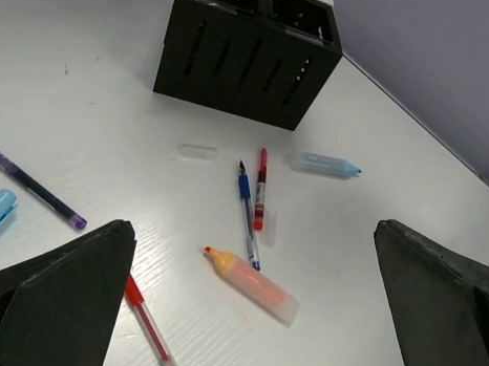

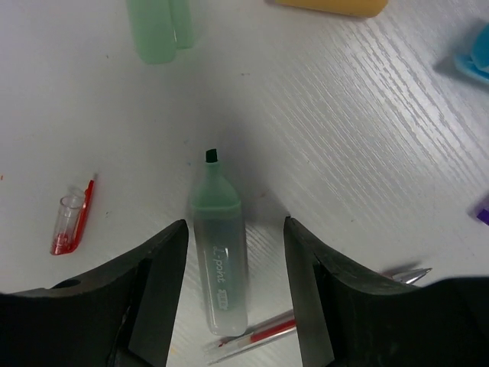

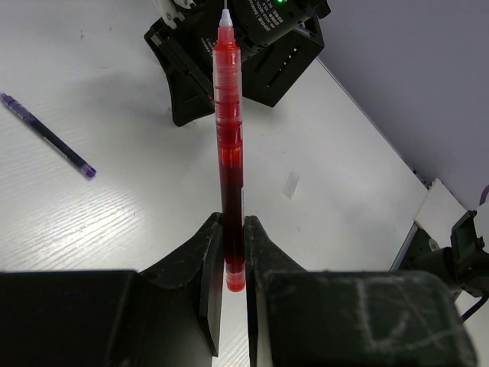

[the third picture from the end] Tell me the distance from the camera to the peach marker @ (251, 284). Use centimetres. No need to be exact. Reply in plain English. 38 cm or so.
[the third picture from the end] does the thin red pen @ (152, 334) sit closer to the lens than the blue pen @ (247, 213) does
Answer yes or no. yes
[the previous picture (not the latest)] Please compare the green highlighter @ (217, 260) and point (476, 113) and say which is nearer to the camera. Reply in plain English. The nearer one is point (476, 113).
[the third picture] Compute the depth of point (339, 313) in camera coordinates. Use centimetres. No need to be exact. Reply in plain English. The depth is 3 cm.
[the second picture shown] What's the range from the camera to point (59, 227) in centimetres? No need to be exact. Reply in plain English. Approximately 16 cm.
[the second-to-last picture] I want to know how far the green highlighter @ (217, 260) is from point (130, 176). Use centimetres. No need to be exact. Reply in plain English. Just about 6 cm.
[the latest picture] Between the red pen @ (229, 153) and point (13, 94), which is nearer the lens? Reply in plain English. Should be the red pen @ (229, 153).
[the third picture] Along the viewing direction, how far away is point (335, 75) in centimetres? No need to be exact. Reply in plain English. Approximately 71 cm.
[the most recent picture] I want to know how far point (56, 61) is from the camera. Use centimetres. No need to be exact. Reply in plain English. Roughly 34 cm from the viewpoint.
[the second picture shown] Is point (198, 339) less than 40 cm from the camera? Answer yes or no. yes
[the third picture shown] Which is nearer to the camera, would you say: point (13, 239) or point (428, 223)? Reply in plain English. Point (13, 239) is closest.
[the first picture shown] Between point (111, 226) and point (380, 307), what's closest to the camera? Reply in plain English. It's point (111, 226).
